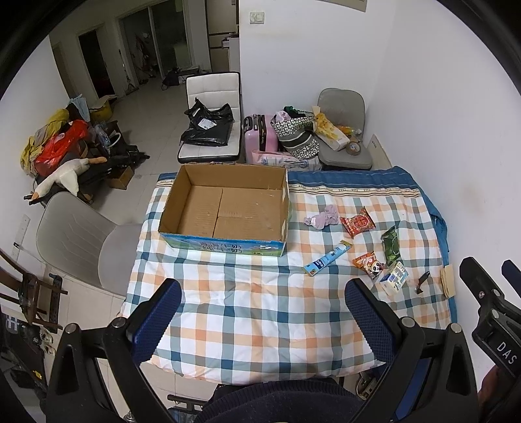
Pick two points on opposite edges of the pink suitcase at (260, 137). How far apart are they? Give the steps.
Actual span ≈ 22.1 cm
Edge pixels: (244, 139), (277, 137)
Span in the image = √((277 - 244)² + (139 - 137)²) = 33 px
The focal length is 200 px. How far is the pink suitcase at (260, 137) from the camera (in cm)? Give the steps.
Distance = focal length · actual span / span in the image = 200 · 22.1 / 33 = 133.9 cm
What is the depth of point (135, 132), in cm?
211.5
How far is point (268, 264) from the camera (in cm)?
54.5
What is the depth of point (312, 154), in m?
1.288
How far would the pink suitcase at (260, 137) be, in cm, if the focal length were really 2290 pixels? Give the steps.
Distance = focal length · actual span / span in the image = 2290 · 22.1 / 33 = 1533.6 cm
